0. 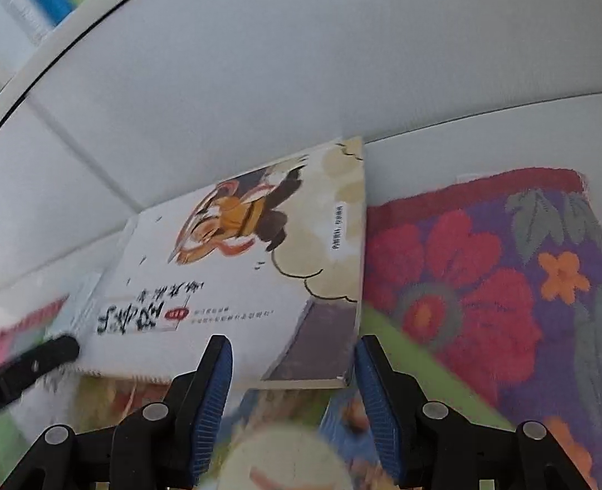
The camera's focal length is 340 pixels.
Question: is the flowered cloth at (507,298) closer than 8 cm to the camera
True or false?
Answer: false

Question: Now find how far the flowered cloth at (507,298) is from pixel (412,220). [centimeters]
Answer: approx. 7.0 cm

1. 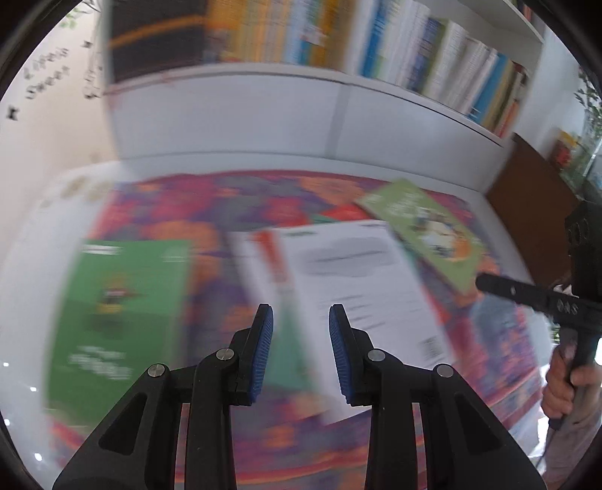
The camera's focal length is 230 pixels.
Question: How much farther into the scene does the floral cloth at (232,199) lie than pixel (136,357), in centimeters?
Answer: approx. 17.8 cm

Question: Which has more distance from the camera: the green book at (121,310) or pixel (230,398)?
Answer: the green book at (121,310)

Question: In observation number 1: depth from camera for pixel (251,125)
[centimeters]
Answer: approx. 39.3 cm

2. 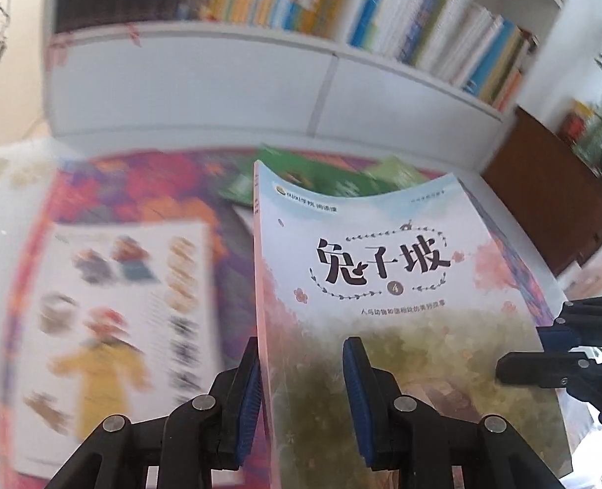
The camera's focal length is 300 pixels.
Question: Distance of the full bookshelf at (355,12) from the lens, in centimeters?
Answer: approx. 41.9 cm

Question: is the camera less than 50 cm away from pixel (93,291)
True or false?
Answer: true

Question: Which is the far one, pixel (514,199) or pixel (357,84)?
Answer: pixel (514,199)

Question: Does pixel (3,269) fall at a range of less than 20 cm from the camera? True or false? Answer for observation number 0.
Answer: false

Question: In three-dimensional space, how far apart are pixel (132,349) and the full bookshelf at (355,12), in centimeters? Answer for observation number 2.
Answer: approx. 58.5 cm

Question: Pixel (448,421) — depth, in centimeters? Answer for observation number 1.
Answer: approx. 4.1 cm

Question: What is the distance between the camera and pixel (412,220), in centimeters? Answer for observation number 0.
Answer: approx. 18.1 cm

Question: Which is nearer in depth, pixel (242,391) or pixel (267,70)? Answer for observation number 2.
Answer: pixel (242,391)

